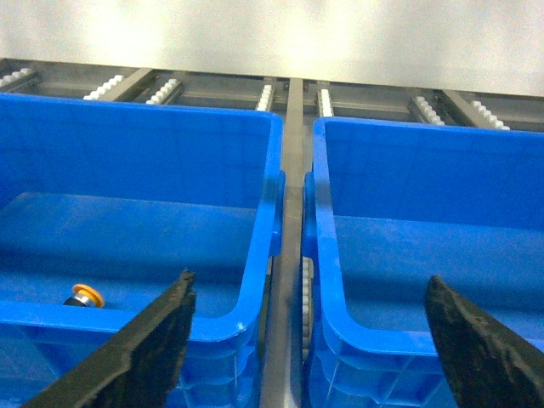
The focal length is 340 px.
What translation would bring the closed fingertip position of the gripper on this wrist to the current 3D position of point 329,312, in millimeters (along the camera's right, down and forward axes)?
(24, 37, 104)

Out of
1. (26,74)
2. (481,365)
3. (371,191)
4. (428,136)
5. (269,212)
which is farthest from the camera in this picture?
(26,74)

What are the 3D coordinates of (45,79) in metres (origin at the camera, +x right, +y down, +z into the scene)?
(-0.720, -0.421, 1.071)

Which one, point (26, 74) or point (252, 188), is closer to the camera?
point (252, 188)

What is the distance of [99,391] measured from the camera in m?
0.061

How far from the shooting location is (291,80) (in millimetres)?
993

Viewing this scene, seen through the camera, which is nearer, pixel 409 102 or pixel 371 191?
pixel 371 191

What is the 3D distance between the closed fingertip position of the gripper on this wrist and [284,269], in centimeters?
33.6

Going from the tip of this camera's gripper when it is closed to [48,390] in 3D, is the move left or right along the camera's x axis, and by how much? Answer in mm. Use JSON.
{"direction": "left", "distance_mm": 50}

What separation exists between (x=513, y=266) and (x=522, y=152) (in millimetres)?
158

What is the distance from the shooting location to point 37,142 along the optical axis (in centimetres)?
48.4

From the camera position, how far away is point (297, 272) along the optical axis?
43.3cm

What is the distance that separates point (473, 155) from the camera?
452mm

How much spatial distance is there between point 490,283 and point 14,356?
1.681ft

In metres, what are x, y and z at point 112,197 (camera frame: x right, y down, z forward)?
(-0.255, -0.024, 0.537)

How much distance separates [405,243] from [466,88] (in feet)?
2.526

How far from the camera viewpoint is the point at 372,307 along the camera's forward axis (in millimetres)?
416

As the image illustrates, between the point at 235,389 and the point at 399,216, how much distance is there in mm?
370

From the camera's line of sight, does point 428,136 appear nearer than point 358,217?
Yes

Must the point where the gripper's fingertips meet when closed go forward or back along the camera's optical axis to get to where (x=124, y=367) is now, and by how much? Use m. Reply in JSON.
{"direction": "back", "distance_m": 0.035}

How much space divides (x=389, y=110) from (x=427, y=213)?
623mm

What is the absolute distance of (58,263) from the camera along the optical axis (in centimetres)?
44.4

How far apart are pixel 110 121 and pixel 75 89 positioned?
78.3cm

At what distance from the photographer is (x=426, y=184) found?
0.484m

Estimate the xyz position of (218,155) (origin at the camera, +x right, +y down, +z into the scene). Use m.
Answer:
(-0.079, -0.080, 0.472)

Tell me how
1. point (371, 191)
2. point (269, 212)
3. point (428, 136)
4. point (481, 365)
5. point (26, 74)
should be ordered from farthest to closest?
point (26, 74), point (371, 191), point (428, 136), point (269, 212), point (481, 365)

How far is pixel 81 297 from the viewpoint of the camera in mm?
370
